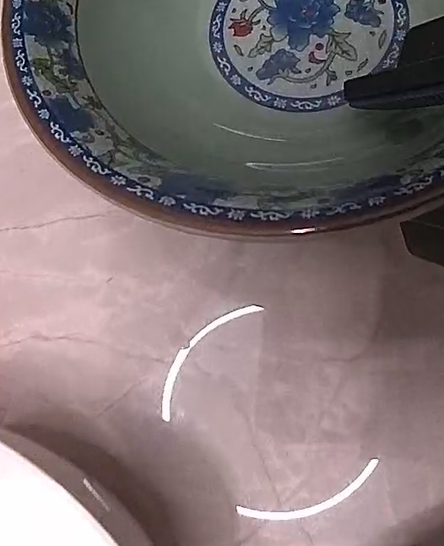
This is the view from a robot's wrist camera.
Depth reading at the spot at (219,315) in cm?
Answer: 14.9
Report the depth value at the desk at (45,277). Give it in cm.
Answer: 15.8
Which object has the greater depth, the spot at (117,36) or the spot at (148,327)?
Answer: spot at (148,327)
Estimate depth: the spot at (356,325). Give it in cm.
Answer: 14.3
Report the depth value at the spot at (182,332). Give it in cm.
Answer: 14.9
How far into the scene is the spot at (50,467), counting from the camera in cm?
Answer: 10.0
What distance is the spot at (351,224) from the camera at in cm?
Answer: 8.2
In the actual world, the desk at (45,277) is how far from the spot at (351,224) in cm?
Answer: 10.8
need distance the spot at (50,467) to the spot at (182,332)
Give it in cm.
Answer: 6.0
